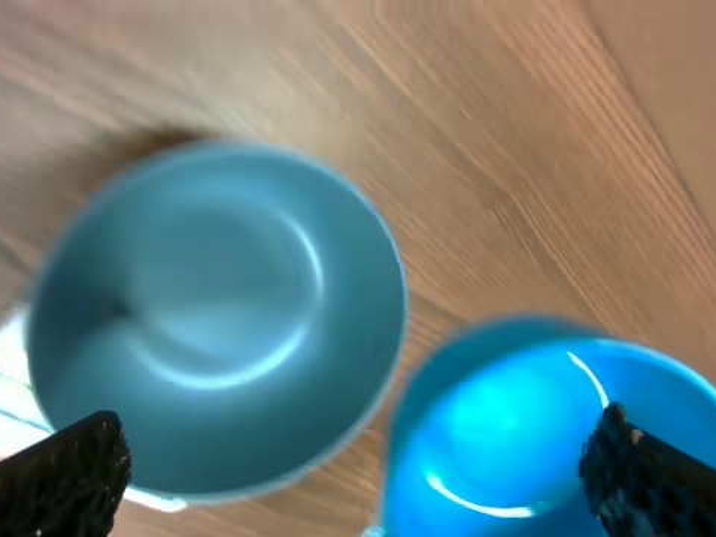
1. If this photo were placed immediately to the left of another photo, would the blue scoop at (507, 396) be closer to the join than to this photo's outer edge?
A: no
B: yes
B
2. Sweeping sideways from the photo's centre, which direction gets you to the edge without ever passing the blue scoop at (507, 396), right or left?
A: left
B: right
A
